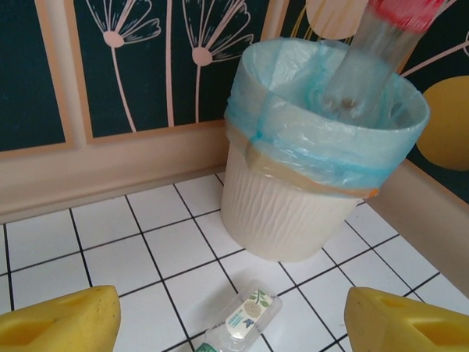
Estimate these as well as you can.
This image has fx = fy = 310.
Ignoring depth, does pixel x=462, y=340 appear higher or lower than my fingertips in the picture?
Lower.
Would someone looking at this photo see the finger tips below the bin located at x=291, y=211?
Yes.
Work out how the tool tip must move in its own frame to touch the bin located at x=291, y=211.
87 mm to the right, then 153 mm down, then 312 mm forward.
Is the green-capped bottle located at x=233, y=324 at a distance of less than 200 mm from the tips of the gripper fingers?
No.
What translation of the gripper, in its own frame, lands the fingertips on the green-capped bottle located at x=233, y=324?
5 mm to the right, then 261 mm down, then 209 mm forward.
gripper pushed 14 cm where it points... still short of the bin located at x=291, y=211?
Yes.
